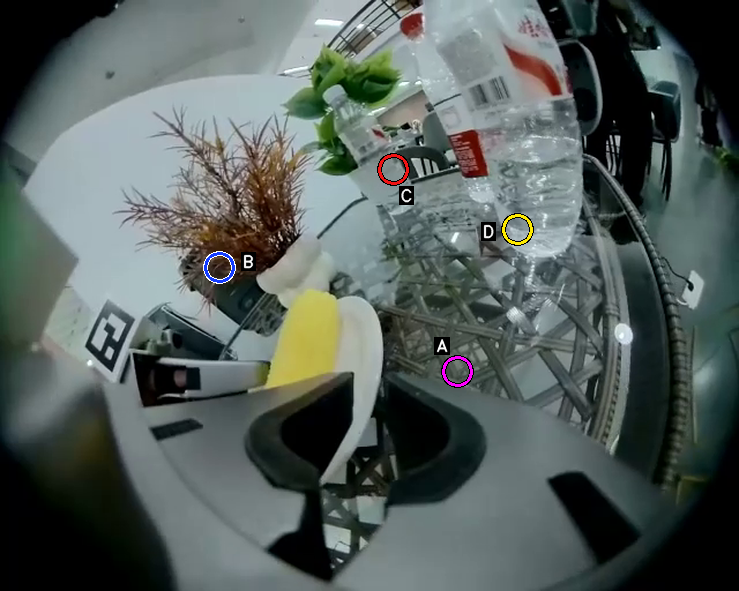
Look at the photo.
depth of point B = 0.174 m.
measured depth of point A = 0.109 m.
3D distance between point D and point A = 0.116 m.
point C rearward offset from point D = 0.137 m.
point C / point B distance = 0.283 m.
